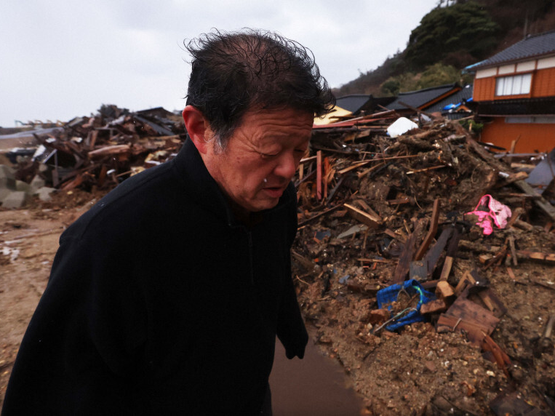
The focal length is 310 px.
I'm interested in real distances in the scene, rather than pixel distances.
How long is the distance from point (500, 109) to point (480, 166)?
19188 millimetres

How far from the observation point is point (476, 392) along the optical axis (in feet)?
9.14

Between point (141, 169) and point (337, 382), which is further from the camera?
point (141, 169)

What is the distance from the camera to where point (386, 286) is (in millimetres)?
4304

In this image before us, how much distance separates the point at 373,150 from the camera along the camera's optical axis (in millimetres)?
7279

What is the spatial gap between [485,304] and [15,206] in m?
11.9

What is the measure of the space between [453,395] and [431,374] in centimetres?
28

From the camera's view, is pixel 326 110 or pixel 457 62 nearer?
pixel 326 110

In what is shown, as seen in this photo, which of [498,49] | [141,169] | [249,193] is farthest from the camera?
[498,49]

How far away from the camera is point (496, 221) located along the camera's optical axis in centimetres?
499

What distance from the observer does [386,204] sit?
18.6 ft

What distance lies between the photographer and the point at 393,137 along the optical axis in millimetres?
7245

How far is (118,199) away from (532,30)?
147ft

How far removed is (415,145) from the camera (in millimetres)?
6124

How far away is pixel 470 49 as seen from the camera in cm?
3567

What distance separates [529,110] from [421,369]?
71.8 feet

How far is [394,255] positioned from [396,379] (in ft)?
6.75

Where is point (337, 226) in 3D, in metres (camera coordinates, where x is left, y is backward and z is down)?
(-1.13, -5.79, 0.35)

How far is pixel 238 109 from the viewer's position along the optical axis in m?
1.04

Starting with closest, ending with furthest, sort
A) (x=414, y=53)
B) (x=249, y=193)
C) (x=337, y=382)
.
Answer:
(x=249, y=193)
(x=337, y=382)
(x=414, y=53)

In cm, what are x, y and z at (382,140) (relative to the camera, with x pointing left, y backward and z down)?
(-239, -705, -154)

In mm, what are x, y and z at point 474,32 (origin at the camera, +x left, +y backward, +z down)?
(-22670, -35384, -20195)

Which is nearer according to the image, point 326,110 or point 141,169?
point 326,110
